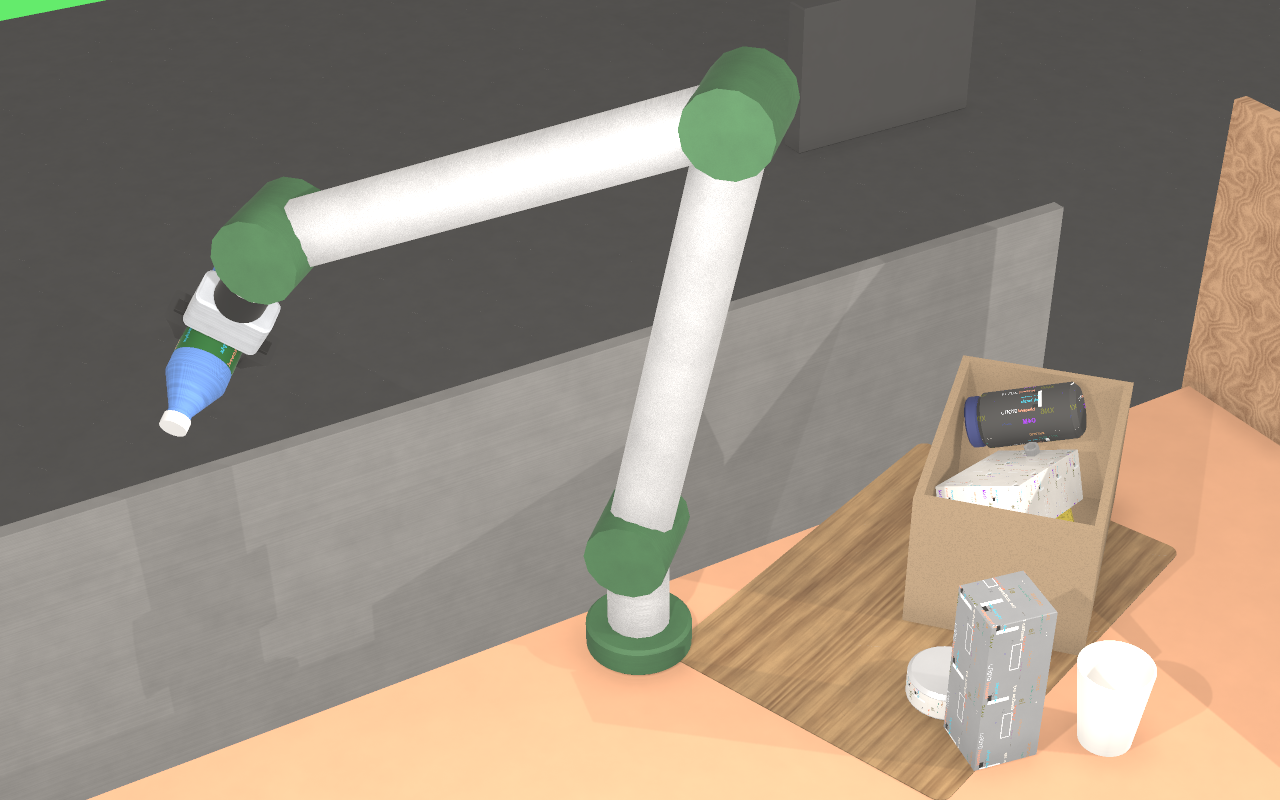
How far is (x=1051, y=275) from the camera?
2.64 m

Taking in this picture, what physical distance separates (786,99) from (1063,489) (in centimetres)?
69.0

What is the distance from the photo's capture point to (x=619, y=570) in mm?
1902

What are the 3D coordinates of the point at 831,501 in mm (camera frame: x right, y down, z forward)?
(278, 147, 2641)

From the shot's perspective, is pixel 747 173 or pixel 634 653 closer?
pixel 747 173

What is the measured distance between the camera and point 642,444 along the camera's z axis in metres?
1.82

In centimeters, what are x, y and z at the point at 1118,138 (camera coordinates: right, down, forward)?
(129.0, -70.5, 491.2)

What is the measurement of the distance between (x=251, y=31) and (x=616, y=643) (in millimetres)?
4077

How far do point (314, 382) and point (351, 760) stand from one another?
85.05 inches

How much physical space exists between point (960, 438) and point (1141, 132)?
9.815 ft

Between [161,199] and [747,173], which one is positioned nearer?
[747,173]

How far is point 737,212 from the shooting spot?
165.9 centimetres

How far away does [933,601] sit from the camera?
6.603 feet

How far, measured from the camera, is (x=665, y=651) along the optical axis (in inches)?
77.02

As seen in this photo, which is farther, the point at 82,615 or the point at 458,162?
the point at 82,615

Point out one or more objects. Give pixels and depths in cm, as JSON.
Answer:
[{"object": "box", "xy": [999, 669], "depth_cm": 177.5}]

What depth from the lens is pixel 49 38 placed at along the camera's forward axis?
18.309 feet

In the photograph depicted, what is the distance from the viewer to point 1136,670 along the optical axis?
1859 millimetres
